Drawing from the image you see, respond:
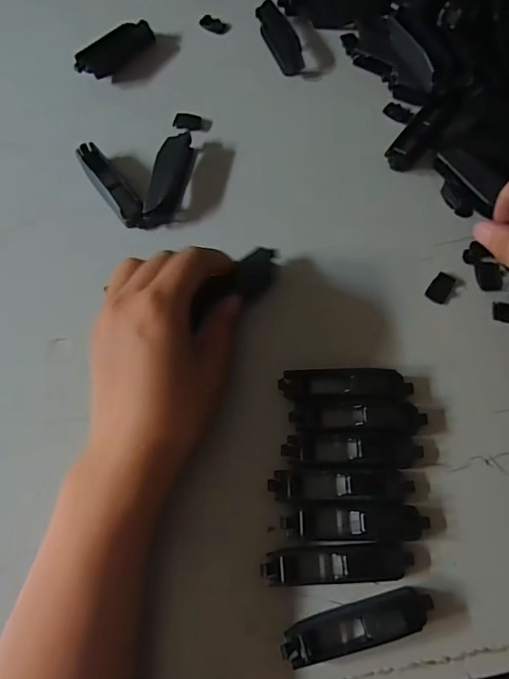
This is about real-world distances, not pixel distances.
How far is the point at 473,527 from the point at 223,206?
250mm

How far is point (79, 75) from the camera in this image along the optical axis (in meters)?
0.363

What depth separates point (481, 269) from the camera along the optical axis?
0.998ft

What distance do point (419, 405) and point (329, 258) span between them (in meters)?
0.110

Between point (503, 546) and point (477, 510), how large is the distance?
0.021 m

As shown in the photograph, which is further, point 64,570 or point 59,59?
point 59,59

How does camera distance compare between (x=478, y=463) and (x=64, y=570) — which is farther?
(x=478, y=463)

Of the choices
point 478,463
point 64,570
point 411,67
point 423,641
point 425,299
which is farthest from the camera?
point 411,67

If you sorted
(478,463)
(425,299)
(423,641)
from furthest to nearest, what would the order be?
(425,299)
(478,463)
(423,641)

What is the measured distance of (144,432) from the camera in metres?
0.221

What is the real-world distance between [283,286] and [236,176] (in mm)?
97

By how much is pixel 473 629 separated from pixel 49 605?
0.657 feet

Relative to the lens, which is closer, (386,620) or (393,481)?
(386,620)

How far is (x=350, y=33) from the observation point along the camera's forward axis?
38.2cm

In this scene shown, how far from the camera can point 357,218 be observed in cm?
32.4

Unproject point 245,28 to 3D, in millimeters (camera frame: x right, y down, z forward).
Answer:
(-7, -258, 392)

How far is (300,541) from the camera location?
0.250 m

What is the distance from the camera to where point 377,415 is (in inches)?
10.37

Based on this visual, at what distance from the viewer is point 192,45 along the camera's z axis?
0.389 metres

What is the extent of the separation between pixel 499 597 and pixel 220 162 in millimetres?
317

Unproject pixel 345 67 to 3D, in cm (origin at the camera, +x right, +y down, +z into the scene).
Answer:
(7.2, -21.5, 37.3)

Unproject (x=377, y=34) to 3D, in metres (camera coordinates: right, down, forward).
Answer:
(0.095, -0.235, 0.365)

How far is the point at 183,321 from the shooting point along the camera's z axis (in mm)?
236
